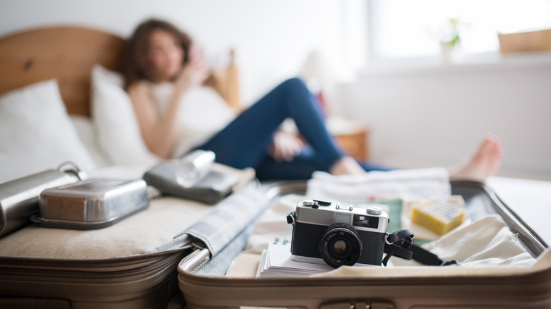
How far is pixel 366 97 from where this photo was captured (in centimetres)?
260

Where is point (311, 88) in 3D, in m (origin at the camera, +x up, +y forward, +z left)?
(0.42, 2.39, -0.23)

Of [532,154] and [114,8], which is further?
[532,154]

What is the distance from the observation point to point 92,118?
4.63ft

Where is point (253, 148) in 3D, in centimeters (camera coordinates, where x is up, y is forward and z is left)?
(2, 136, 8)

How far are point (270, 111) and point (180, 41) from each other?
2.25ft

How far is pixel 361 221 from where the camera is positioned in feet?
1.90

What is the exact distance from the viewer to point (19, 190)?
704 millimetres

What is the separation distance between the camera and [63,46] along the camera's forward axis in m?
1.41

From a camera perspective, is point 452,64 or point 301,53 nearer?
point 452,64

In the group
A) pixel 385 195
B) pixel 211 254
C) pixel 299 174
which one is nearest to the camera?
pixel 211 254

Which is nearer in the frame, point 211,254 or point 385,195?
point 211,254

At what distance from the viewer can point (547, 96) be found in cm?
189

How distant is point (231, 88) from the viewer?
193 cm

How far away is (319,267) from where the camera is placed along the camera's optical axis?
1.94ft

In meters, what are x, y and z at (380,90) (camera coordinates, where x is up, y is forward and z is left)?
(0.43, 2.52, -0.71)

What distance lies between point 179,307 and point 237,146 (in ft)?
2.50

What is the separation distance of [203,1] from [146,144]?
3.09ft

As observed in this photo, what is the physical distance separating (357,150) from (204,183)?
4.82ft

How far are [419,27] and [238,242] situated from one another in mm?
2208

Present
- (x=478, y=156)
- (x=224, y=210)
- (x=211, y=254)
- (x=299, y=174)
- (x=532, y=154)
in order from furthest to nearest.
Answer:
(x=532, y=154) > (x=299, y=174) > (x=478, y=156) > (x=224, y=210) > (x=211, y=254)

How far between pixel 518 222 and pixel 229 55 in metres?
1.67

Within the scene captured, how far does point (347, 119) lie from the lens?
2760 millimetres
